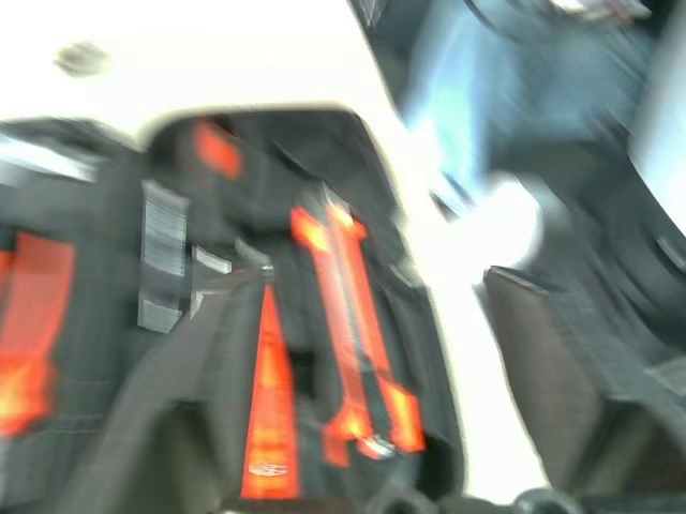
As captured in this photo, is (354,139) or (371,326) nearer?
(371,326)

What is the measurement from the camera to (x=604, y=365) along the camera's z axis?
0.07 meters

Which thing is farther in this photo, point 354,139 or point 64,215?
point 354,139

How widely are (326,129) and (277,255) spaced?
0.10 metres

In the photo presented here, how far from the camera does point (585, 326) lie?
72mm

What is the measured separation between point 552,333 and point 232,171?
199 millimetres

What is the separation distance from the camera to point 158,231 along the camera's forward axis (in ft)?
0.70

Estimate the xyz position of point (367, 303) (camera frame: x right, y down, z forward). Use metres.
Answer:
(0.011, 0.021, 0.198)

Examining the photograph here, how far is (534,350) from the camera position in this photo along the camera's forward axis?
7.9 centimetres

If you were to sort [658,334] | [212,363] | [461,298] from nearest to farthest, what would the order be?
[212,363] < [461,298] < [658,334]

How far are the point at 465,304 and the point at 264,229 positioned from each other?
113 millimetres

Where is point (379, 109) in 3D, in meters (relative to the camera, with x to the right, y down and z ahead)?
(0.028, -0.110, 0.314)

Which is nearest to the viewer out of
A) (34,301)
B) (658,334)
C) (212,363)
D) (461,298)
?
(212,363)

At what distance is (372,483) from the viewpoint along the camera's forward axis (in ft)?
0.52

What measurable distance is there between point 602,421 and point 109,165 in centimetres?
25.2

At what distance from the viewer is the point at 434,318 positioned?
18.9 cm

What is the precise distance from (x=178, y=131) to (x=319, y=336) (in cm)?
15.7

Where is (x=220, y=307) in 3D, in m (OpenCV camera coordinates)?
(-0.022, 0.009, 0.077)

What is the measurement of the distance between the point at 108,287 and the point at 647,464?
0.643ft

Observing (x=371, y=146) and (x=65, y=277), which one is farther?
(x=371, y=146)

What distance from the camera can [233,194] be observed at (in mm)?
227

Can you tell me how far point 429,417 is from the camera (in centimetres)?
16.9

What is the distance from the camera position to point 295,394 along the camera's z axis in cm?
17.3
